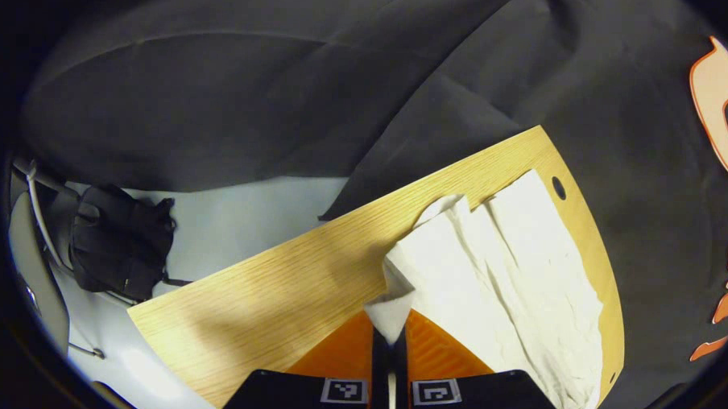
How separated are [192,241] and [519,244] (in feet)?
2.99

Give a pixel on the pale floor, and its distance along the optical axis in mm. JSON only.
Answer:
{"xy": [237, 211], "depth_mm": 838}

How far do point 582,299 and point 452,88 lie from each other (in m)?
0.56

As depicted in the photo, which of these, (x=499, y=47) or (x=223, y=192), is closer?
(x=499, y=47)

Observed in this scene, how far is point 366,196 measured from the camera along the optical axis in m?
0.85

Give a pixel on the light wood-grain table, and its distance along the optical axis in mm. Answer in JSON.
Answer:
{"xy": [262, 299], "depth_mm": 142}

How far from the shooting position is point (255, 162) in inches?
26.90

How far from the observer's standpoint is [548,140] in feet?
1.67

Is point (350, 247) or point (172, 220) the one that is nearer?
point (350, 247)

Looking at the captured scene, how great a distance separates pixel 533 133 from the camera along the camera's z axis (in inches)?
18.94

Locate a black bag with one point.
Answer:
[120, 248]

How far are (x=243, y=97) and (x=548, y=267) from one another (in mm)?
617

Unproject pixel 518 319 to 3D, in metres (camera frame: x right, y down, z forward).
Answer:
(0.168, 0.148, 0.224)

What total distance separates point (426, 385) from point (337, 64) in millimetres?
499

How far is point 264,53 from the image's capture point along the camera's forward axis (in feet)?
1.08

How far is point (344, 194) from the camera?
0.85m

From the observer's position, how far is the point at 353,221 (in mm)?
191

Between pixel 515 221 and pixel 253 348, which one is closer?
pixel 253 348

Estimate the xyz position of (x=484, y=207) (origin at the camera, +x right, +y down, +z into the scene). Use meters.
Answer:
(0.138, 0.004, 0.273)

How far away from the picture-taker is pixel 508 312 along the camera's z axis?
0.733ft
